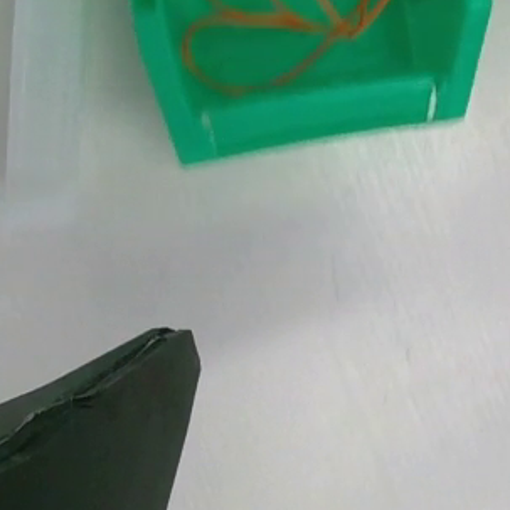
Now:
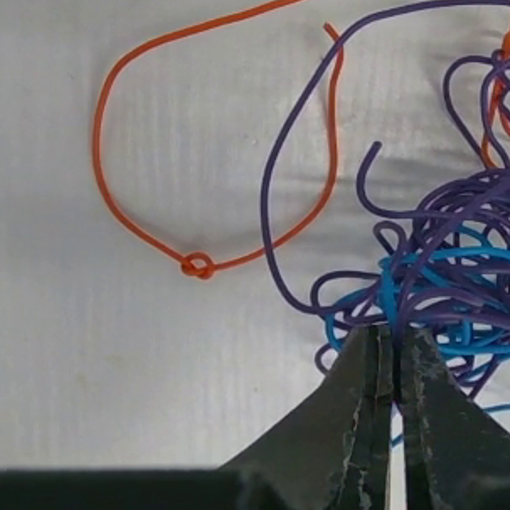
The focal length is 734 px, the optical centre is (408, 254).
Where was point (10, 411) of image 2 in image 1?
out of view
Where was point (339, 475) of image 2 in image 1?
on the gripper
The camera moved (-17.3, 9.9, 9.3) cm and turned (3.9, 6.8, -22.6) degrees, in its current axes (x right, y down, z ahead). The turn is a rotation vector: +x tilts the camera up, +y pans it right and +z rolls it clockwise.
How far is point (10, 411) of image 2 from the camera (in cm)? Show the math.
Same point in image 1: out of view, so can't triangulate
Depth by eye ≈ 20.6 cm
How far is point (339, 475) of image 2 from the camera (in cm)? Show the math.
Same point in image 1: it moves with the camera, so can't triangulate
Depth by eye ≈ 7.5 cm
